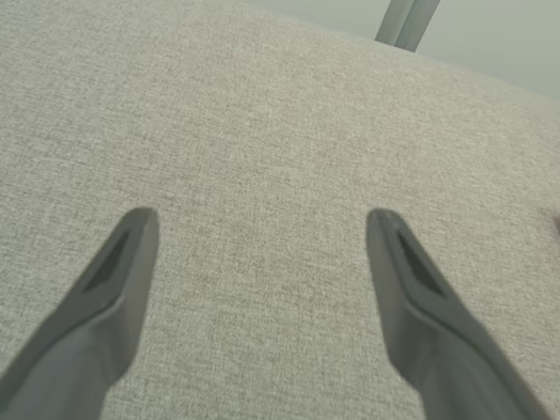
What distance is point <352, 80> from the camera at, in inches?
13.7 in.
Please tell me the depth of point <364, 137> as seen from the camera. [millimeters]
296 mm.
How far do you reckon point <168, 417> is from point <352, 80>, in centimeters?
25.5 cm.
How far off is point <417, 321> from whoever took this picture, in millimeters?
85 mm.
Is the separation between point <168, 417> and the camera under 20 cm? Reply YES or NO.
YES.
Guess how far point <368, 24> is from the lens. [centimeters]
75.2 cm.
